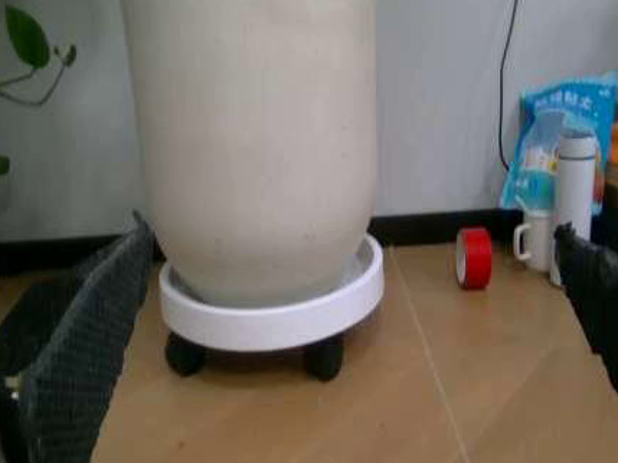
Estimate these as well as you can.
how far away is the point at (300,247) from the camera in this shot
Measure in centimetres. Around 64.4cm.
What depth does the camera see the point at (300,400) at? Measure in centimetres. Roughly 67.0cm.
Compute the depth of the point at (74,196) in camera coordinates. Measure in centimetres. The camera is 120.0cm from the point at (74,196).
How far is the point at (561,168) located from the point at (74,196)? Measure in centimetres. Approximately 113.4cm.
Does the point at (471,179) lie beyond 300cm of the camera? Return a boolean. false
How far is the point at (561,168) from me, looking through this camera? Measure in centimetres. 89.1cm or so.
